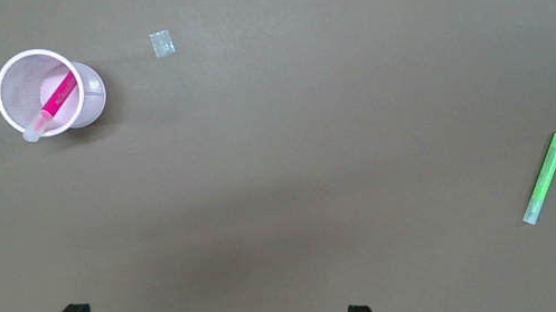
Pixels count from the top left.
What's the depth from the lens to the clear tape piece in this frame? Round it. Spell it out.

Twenty-one inches.

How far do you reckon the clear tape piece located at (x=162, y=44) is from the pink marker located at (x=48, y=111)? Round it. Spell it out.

Six inches.

